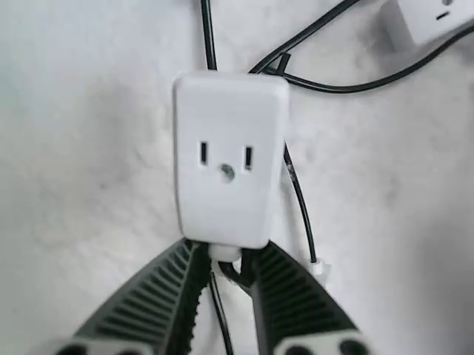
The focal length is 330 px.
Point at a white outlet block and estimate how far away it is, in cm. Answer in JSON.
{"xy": [415, 22], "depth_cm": 17.1}
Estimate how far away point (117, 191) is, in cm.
22.4
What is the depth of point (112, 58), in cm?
20.4
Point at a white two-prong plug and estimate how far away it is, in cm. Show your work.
Pixel: (231, 116)
Edge pixels: (175, 166), (281, 166)
Apparent size = 281 − 175 = 106 px
True size ≈ 3.2 cm
Depth = focal length × true size / apparent size = 330 × 3.2 / 106 = 10.0 cm
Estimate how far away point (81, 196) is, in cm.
22.7
